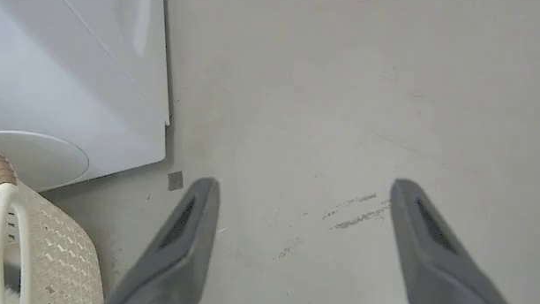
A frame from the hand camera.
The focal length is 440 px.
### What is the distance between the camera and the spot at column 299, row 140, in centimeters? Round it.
45

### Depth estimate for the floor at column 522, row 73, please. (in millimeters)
425

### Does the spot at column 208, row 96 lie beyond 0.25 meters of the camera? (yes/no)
yes

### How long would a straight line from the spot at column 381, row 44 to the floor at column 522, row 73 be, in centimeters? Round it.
15

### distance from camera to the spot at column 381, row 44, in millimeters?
479

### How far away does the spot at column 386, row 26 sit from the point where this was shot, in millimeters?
488

